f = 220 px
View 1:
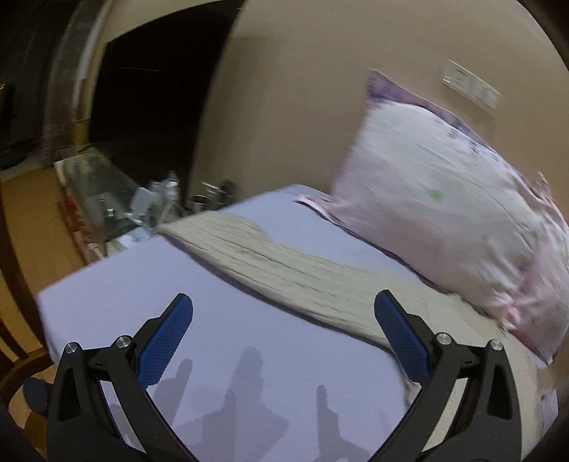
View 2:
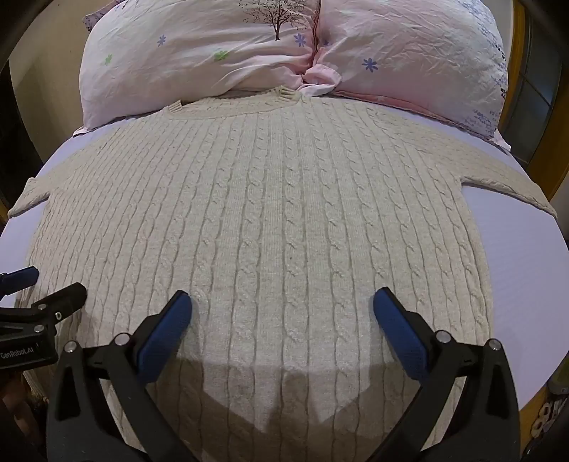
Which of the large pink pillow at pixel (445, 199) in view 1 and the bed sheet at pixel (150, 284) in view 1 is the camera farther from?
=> the large pink pillow
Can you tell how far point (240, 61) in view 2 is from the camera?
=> 25.6 centimeters
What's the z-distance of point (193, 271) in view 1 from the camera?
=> 20.6 centimeters
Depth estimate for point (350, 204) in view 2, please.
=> 15.2 centimeters
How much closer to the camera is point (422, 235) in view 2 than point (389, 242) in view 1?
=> 22.1 centimeters
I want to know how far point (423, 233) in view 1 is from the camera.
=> 32.0 centimeters
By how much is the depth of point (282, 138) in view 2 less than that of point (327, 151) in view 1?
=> 34.0 centimeters
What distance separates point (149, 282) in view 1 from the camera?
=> 17.4 centimeters
